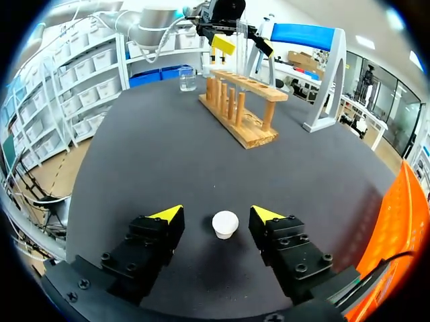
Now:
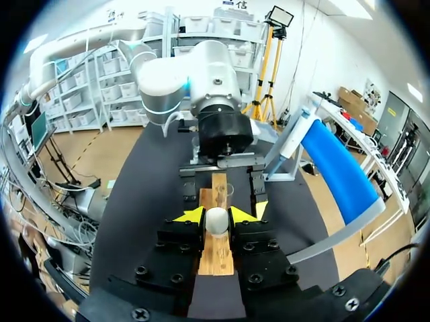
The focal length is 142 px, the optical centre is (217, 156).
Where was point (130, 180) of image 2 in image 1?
[117, 117]
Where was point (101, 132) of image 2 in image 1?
[68, 152]
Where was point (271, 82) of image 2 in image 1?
[222, 57]
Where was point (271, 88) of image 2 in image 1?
[223, 63]
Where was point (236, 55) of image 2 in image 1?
[186, 37]
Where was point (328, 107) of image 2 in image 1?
[281, 67]
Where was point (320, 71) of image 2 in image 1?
hidden
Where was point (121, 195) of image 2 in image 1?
[109, 128]
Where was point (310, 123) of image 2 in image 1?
[272, 25]
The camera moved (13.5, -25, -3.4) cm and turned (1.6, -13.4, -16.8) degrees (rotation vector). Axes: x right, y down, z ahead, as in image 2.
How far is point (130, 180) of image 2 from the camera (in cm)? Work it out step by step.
Match in image 1: (117, 117)
Lens distortion: too large to triangulate
Depth ≈ 40.8 cm
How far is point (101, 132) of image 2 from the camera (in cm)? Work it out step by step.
Match in image 1: (68, 152)
Lens distortion: too large to triangulate
Depth ≈ 191.0 cm
